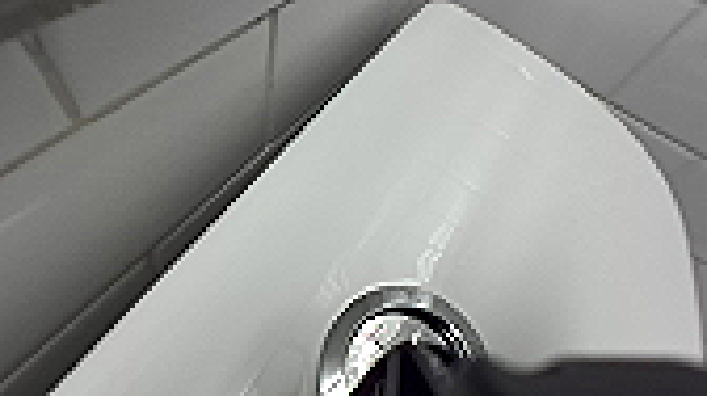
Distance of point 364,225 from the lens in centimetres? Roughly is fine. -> 20
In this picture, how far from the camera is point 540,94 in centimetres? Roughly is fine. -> 25
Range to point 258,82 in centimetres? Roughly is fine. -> 23
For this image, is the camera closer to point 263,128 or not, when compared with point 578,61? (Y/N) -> Y.
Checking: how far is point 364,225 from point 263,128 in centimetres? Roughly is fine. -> 9
